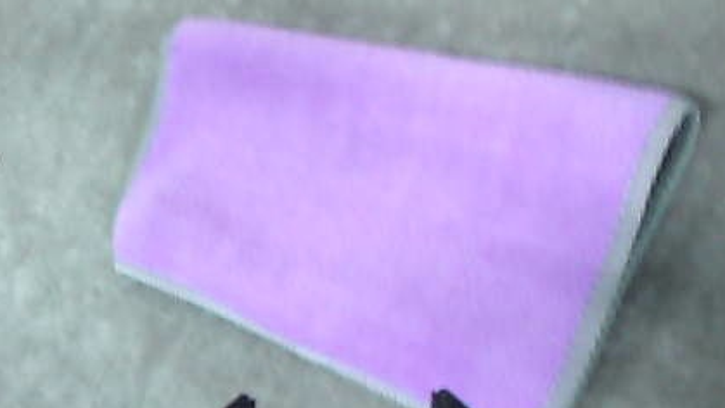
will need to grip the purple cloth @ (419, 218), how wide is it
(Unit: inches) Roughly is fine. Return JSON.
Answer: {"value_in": 5}
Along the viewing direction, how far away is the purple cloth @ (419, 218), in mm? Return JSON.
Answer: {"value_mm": 279}
